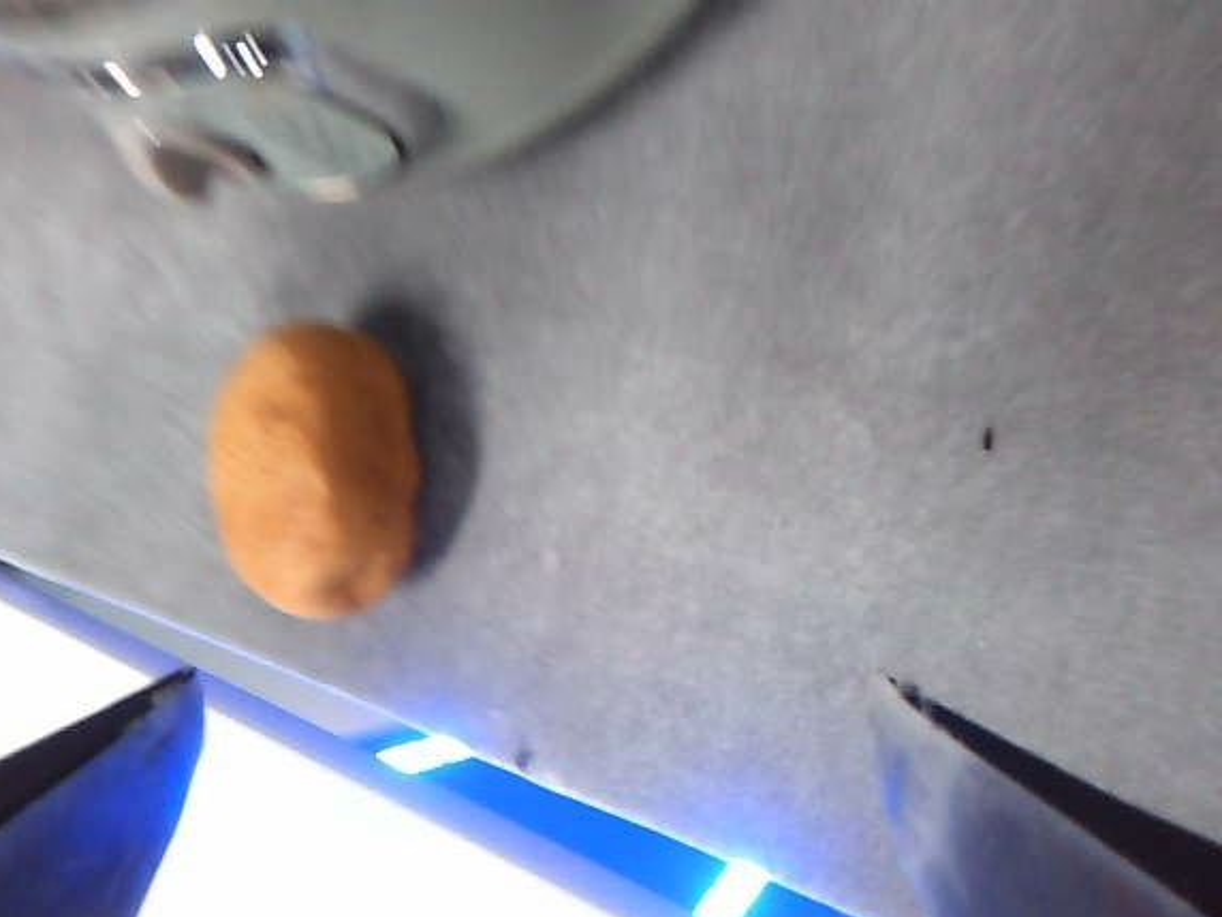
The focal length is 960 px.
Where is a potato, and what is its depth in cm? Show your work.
Position in the image: (315, 469)
Edge pixels: (315, 323), (315, 618)
Size in the image = 618 − 323 = 295 px
Actual size ≈ 9.2 cm
Distance = focal length × actual size ÷ size in the image = 960 × 9.2 ÷ 295 = 29.9 cm
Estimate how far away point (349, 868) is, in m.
0.342
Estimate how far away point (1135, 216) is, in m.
0.222
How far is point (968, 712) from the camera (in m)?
0.243
